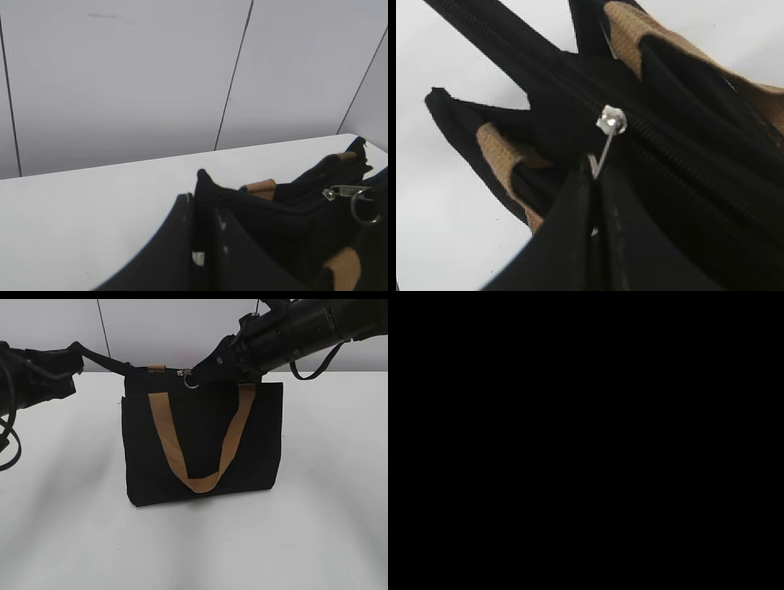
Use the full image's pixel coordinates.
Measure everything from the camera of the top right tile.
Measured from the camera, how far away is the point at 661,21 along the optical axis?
390mm

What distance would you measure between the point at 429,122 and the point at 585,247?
16.92 inches

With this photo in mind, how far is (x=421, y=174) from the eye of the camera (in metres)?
0.449

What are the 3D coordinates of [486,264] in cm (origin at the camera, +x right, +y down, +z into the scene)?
(-9.0, 10.3, 38.0)

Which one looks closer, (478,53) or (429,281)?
(429,281)

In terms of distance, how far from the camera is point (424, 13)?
54.7cm

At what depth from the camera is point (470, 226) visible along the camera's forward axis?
402 millimetres

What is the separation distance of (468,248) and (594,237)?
30.7cm

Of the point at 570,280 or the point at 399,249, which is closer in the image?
the point at 570,280

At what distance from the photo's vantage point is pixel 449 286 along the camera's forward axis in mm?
388

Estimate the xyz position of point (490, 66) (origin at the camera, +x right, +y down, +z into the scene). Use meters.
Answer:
(-0.110, -0.088, 0.464)

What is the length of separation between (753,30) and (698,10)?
55 millimetres

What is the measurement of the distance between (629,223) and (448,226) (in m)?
0.357

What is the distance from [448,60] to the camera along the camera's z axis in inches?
19.54

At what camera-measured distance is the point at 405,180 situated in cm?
45.7

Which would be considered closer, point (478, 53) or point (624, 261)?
point (624, 261)

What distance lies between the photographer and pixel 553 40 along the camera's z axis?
1.435 feet
